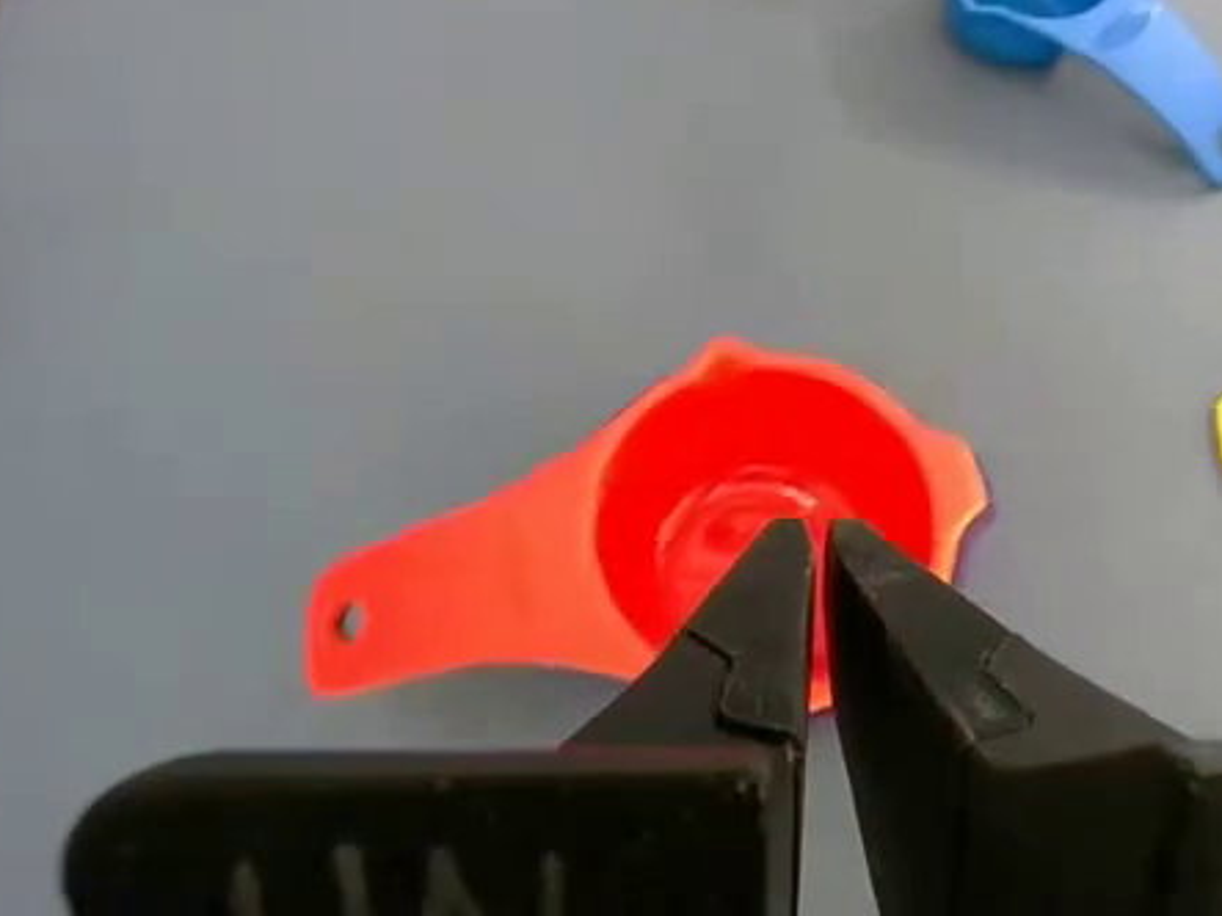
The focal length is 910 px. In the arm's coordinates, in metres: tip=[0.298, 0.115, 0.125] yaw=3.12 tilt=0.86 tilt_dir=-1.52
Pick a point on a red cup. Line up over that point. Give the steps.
Red cup: pixel (561, 572)
Going straight down, the gripper lands at: (839, 746)
Gap right in the picture ≈ -0.056 m
Gap up in the picture ≈ 0.025 m
Picture right, in the arm's axes = (cos(yaw), sin(yaw)) = (cos(3.12), sin(3.12)) = (-1.000, 0.022)
Picture up, in the arm's axes = (-sin(yaw), cos(yaw)) = (-0.022, -1.000)
Move = gap right × picture right + gap up × picture up = -0.056 × (-1.000, 0.022) + 0.025 × (-0.022, -1.000) = (0.055, -0.026) m
New position = tip + move = (0.298, 0.115) + (0.055, -0.026) = (0.353, 0.089) m
Length of the move = √(0.055² + (-0.026)²) = 0.061 m
Already lined up (within 0.02 m)? 0.061 ≥ 0.02, so no
